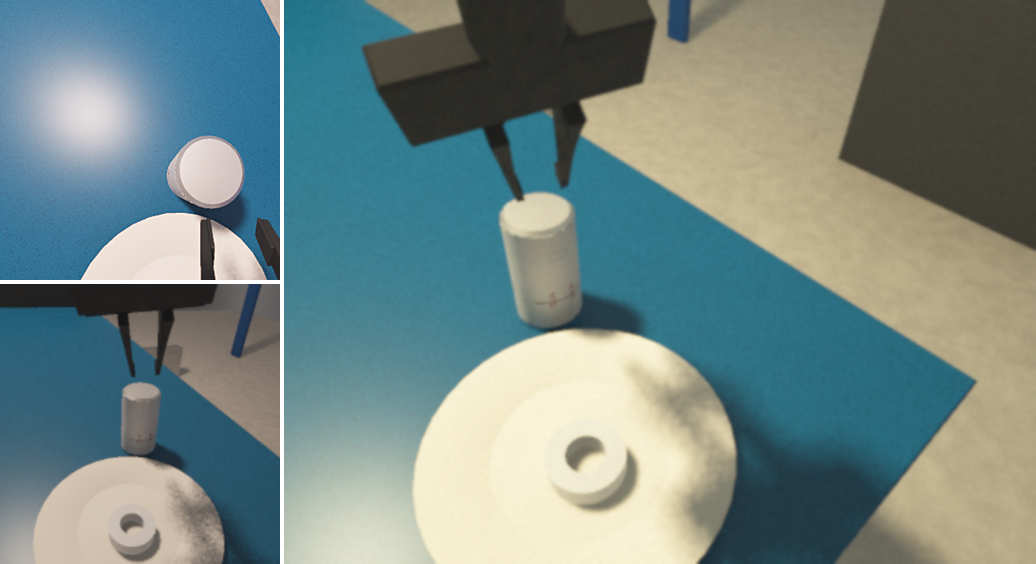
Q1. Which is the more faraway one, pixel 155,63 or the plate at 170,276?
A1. pixel 155,63

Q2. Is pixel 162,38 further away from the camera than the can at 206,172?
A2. yes

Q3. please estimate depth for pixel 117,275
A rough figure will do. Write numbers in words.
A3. two hundred seventy-six millimetres

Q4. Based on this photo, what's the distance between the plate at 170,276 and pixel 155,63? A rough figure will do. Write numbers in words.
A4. three hundred eight millimetres

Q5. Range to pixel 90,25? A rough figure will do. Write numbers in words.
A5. three hundred sixty-three millimetres

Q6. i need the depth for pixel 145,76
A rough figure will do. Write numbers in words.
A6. three hundred thirty-eight millimetres

